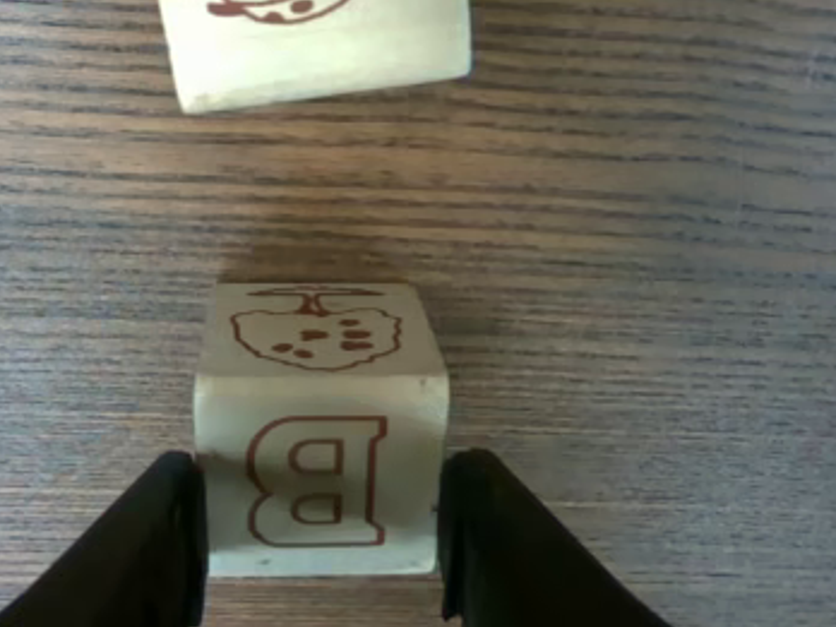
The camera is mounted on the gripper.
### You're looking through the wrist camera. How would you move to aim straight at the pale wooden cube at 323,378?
Left: 0.0 centimeters / up: 1.4 centimeters

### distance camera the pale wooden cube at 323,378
~9.4 centimeters

